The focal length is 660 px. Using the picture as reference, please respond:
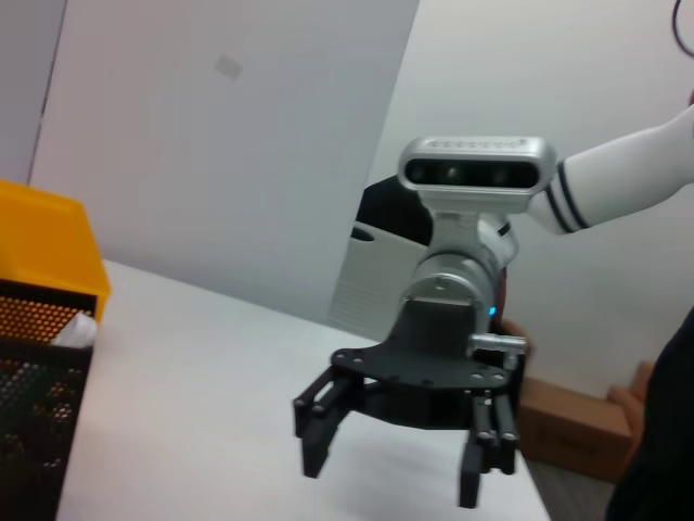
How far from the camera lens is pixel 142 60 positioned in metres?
0.801

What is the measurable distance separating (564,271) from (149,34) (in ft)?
5.824

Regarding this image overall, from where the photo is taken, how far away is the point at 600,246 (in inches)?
87.59

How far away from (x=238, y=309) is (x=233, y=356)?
0.487ft

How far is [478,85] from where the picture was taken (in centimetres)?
203.3

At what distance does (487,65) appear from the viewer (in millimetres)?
2022

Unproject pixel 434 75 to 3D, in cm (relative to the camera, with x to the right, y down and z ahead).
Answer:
(28.8, -57.5, 202.5)

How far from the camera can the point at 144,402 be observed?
18.64 inches

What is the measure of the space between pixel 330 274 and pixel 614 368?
1.803m

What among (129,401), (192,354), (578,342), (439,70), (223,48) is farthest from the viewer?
(578,342)

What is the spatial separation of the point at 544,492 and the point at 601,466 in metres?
0.258

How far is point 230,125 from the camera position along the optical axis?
823mm

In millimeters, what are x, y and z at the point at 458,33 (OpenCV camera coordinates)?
(356, -695, 2003)

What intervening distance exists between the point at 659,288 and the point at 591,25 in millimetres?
912

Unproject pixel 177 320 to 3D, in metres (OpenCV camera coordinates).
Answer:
(-0.161, 0.056, 0.656)

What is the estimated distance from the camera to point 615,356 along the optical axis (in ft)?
7.654

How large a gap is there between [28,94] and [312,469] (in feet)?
2.066

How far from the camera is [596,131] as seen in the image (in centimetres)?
208.3

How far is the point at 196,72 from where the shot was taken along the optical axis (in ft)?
2.651

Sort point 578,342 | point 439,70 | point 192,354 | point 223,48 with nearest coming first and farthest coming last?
point 192,354, point 223,48, point 439,70, point 578,342

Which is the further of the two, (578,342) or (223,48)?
(578,342)

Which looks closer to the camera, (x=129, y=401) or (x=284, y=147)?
(x=129, y=401)

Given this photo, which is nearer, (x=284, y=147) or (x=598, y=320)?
(x=284, y=147)
